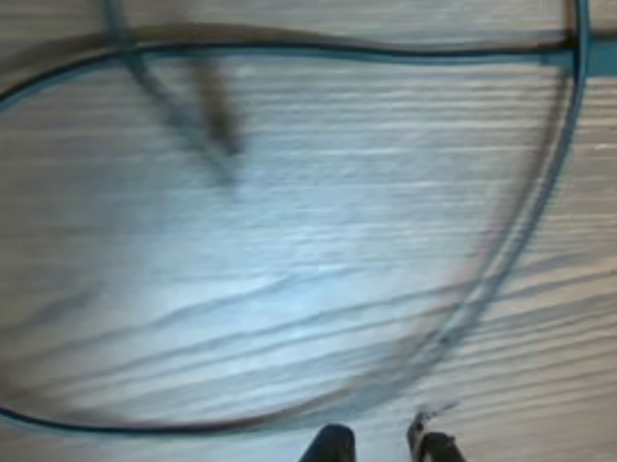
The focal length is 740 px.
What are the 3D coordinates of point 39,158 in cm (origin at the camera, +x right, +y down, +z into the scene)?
(-8.5, -2.4, 24.8)

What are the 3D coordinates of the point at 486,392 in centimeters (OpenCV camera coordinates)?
(7.8, 7.0, 31.8)

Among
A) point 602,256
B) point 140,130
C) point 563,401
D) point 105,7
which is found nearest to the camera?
point 105,7

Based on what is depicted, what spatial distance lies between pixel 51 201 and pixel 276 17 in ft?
0.32

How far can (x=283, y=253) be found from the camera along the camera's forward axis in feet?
0.90

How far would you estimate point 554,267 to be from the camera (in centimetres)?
28.5

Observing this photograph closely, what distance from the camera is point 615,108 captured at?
0.822 ft

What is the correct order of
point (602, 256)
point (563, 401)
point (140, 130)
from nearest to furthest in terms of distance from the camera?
point (140, 130), point (602, 256), point (563, 401)

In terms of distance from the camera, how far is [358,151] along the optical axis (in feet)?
0.83

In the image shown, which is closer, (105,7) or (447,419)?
(105,7)

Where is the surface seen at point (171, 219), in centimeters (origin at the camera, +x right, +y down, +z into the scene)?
(-4.6, -0.4, 26.3)

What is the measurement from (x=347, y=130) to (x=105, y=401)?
0.482 feet

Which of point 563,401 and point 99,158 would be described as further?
point 563,401

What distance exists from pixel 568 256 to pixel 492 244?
1.28 inches

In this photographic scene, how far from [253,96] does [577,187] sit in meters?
0.12

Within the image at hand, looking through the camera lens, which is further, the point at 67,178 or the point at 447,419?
the point at 447,419

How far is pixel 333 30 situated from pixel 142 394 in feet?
0.54

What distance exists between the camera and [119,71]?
0.770ft

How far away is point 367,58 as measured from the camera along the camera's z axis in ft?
0.77

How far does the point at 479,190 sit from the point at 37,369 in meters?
0.18

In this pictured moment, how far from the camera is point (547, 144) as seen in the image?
0.26 meters

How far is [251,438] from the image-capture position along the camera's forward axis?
1.052 ft

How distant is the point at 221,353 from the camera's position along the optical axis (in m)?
0.30
